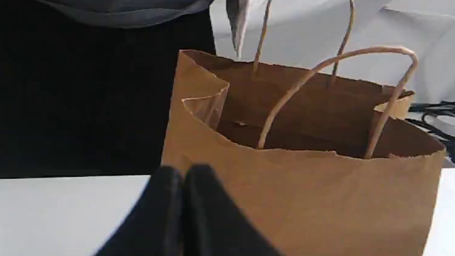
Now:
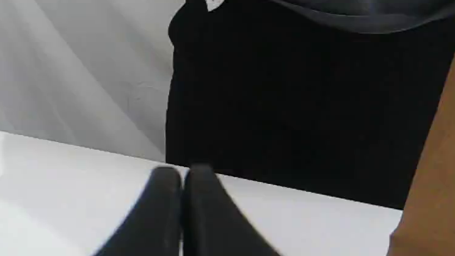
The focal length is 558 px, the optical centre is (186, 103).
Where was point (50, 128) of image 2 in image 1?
out of view
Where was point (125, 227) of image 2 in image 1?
on the gripper
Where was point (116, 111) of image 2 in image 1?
out of view
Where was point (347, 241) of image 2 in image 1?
hidden
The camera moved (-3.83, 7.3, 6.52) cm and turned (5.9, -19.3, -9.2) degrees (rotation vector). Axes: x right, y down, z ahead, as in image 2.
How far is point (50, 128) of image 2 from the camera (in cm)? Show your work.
Match in image 1: out of view, so can't triangulate
Depth by eye ≈ 124.1 cm
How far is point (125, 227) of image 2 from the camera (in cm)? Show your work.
Match in image 1: it moves with the camera, so can't triangulate
Depth by eye ≈ 8.8 cm
